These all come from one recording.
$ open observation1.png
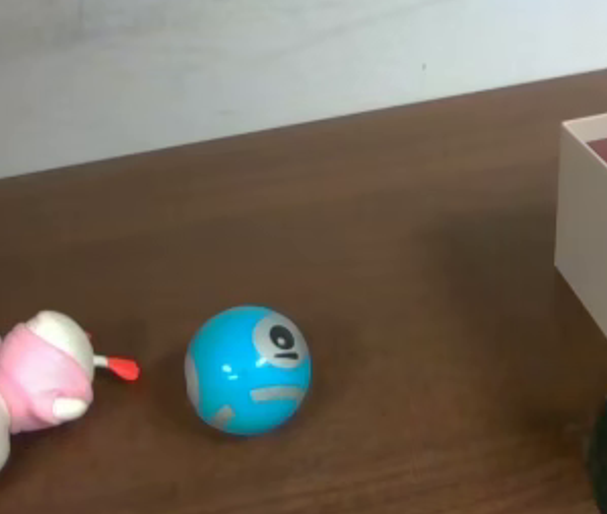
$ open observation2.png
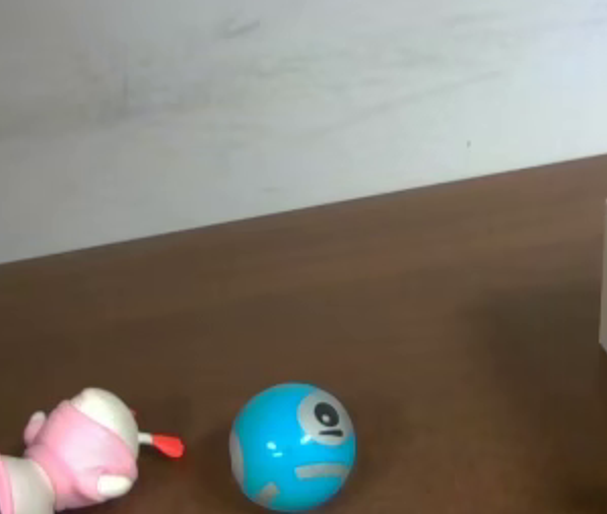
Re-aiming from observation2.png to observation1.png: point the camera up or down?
down
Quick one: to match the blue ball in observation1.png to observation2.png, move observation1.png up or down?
down
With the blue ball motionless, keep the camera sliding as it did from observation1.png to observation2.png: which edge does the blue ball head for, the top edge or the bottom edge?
the bottom edge
